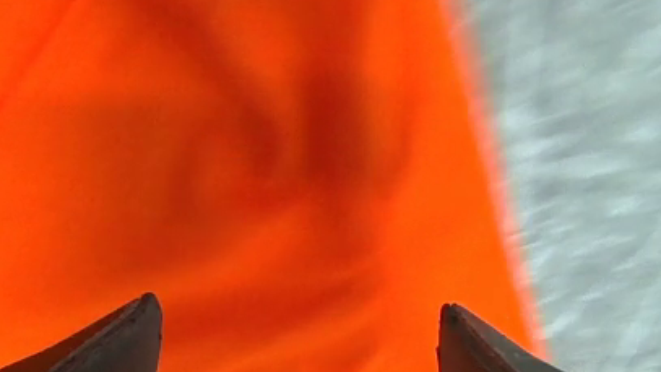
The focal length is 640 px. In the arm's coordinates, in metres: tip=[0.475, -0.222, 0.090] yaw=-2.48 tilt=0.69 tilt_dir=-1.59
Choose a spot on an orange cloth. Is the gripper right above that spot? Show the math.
Orange cloth: pixel (106, 77)
Where the gripper would land: (205, 224)
Offset right in the picture ~ -0.027 m
Offset up in the picture ~ 0.049 m
Picture right, in the arm's axes = (cos(yaw), sin(yaw)) = (cos(-2.48), sin(-2.48)) = (-0.789, -0.614)
Picture up, in the arm's axes = (-sin(yaw), cos(yaw)) = (0.614, -0.789)
Move = offset right * picture right + offset up * picture up = -0.027 * (-0.789, -0.614) + 0.049 * (0.614, -0.789) = (0.051, -0.022) m
New position = tip + move = (0.475, -0.222) + (0.051, -0.022) = (0.526, -0.244) m
Length of the move = sqrt(0.051**2 + (-0.022)**2) = 0.056 m
Lined up (within 0.02 m)? 0.056 >= 0.02, so no
